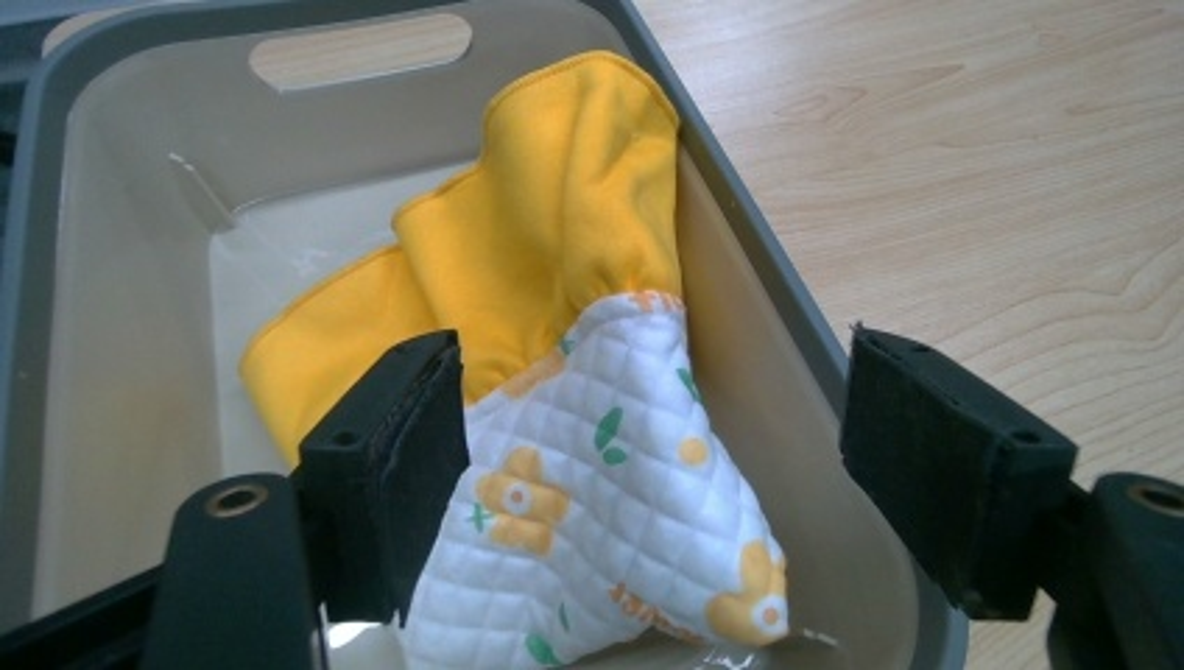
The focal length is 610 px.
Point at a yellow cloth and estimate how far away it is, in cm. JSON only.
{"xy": [540, 235], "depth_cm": 17.3}
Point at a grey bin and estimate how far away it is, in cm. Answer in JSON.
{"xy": [182, 160], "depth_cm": 23.3}
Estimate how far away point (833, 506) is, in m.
0.162
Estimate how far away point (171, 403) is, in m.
0.201
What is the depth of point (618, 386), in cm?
15.3
